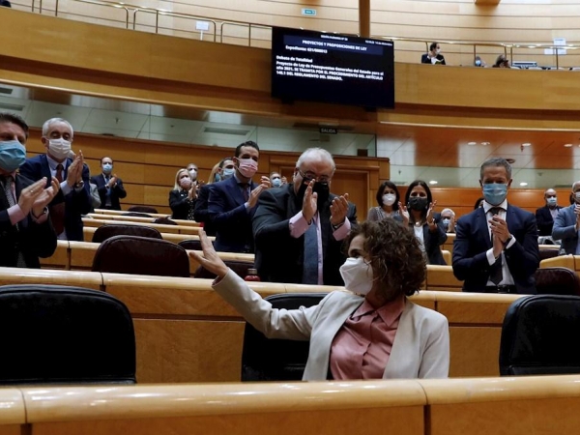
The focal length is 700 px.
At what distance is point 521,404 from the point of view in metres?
1.39

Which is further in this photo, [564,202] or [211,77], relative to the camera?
[564,202]

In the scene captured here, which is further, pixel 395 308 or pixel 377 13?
pixel 377 13

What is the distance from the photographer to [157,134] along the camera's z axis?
10.8 m

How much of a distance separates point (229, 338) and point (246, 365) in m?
0.34

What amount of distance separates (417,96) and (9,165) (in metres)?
9.06

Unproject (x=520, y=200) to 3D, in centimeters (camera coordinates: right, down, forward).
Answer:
(442, -32, 1333)

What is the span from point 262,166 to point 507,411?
32.4 feet

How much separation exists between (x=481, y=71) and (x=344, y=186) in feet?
9.47

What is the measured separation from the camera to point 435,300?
271 centimetres

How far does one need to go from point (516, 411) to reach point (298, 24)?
11874mm

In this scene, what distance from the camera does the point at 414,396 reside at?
4.25 ft

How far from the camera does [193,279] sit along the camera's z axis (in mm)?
2463

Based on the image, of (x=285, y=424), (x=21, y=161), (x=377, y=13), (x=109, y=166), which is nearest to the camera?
(x=285, y=424)

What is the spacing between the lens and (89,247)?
138 inches

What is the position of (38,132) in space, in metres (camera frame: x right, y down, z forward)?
(-3.51, -1.18, 9.84)

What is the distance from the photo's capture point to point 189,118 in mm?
10651

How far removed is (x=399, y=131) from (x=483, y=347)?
8.70 m

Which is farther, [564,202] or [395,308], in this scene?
[564,202]

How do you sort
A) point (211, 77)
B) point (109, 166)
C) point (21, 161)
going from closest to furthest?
point (21, 161) → point (109, 166) → point (211, 77)

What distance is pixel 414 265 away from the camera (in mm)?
2018

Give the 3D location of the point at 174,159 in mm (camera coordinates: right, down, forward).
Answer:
(-1789, -891, 10875)

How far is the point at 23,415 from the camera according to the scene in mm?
996
